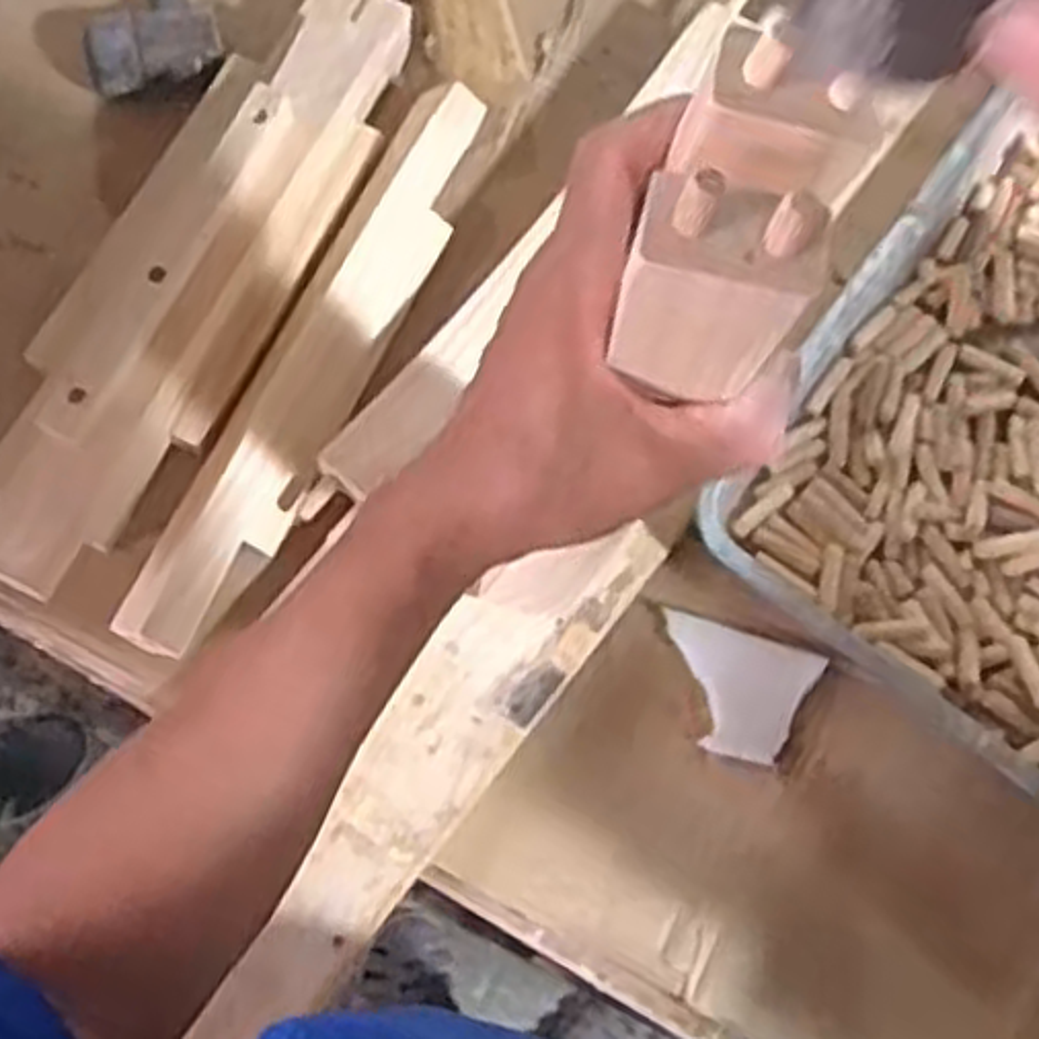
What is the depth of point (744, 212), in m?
0.338
